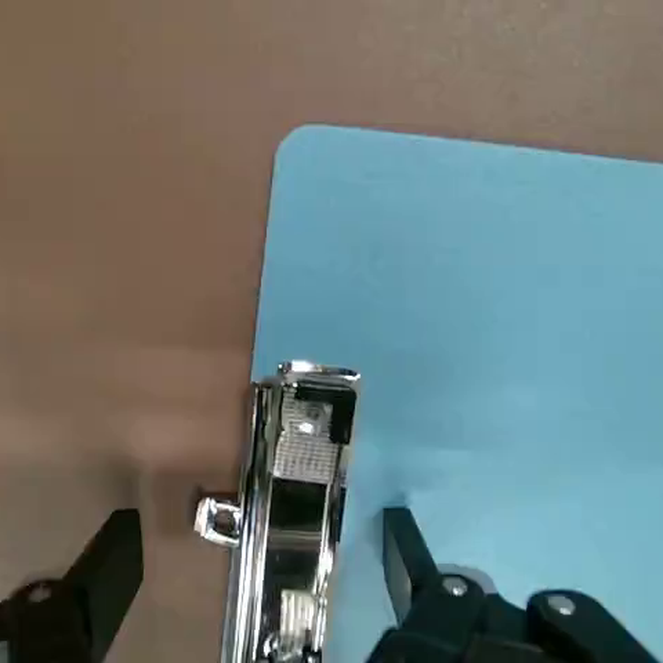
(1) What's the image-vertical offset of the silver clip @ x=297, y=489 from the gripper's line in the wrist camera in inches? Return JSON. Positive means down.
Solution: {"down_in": -0.6}
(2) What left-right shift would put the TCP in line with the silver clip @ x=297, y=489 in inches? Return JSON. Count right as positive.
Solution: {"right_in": 0.4}
